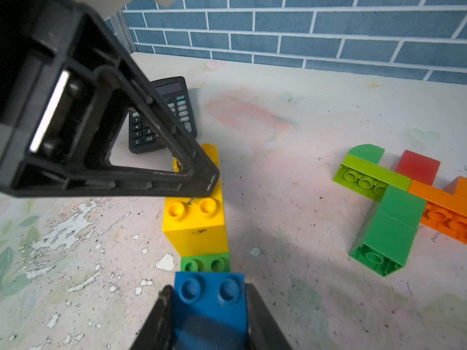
How much farther forward along the tool axis is the black calculator at [182, 107] than the fingertips?
[a] 65.1 cm
[b] 33.0 cm
Answer:
b
Relative to the gripper's current aim, how far over and up or down is the black calculator at [182, 107]?
[a] 4.5 cm right / 3.3 cm up
[b] 4.5 cm left / 3.3 cm down
[c] 4.5 cm right / 3.3 cm down
[d] 4.5 cm left / 3.3 cm up
Answer:
d
